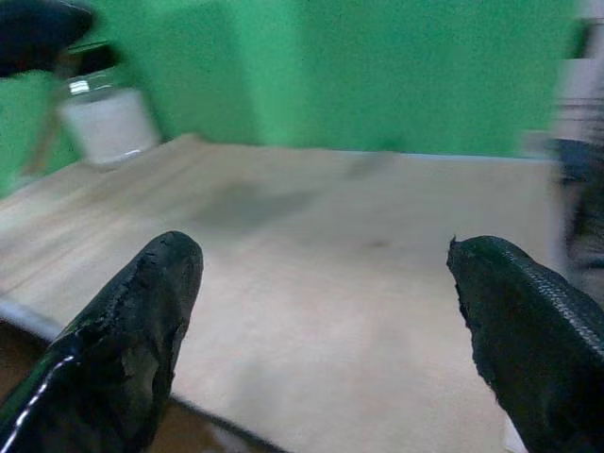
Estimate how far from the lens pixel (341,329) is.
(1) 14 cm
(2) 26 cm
2
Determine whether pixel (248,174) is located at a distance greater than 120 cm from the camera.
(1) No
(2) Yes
1
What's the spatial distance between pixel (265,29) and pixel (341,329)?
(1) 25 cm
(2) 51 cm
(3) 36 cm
3
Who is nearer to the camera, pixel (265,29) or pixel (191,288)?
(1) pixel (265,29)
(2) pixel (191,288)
2
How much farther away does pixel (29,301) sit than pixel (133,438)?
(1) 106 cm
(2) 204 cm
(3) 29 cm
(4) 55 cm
3
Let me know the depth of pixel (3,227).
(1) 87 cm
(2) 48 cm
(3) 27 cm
2
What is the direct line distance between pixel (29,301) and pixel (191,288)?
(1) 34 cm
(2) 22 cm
1
